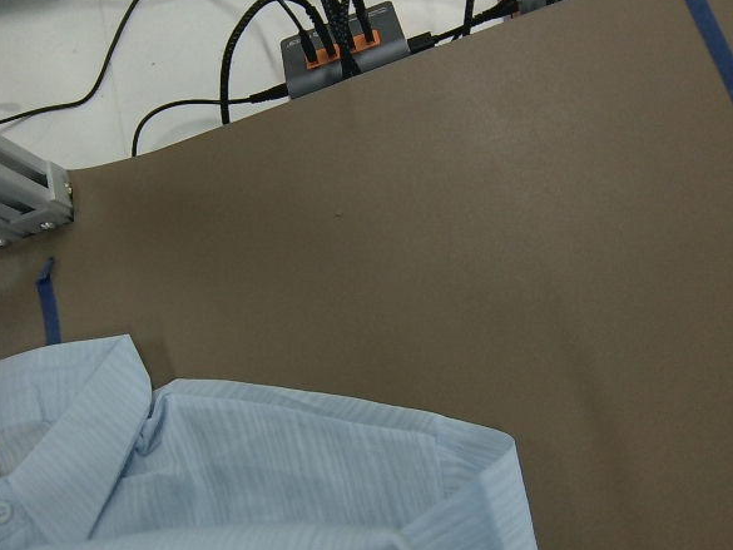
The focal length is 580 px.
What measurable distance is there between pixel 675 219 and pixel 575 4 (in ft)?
0.436

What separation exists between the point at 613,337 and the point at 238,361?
0.192m

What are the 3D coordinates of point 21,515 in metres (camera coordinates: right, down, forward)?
(-0.191, 0.133, 0.314)

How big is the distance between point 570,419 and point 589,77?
7.06 inches

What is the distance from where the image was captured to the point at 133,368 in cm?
31.5

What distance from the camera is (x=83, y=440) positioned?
1.033 ft

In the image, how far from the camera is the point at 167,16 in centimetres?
50.6

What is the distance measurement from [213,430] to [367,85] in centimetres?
21.1

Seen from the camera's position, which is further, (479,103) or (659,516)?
(479,103)

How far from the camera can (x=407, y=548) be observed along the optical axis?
163 mm

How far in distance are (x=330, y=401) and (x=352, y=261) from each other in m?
0.075

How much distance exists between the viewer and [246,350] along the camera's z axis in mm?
314

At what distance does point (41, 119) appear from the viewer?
1.664 feet

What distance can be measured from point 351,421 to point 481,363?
0.072m

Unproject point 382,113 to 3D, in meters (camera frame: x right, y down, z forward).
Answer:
(0.009, -0.092, 0.331)

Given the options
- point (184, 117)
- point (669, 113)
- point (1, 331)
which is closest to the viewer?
point (669, 113)

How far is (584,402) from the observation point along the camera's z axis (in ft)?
0.906

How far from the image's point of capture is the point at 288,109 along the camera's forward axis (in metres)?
0.343

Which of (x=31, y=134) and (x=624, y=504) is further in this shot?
(x=31, y=134)

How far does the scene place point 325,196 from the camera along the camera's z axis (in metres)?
0.326

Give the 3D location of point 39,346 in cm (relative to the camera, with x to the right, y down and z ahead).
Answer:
(-19.3, 4.2, 33.8)

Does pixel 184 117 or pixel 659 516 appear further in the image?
pixel 184 117

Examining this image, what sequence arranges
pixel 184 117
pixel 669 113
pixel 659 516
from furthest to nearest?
pixel 184 117 > pixel 669 113 > pixel 659 516
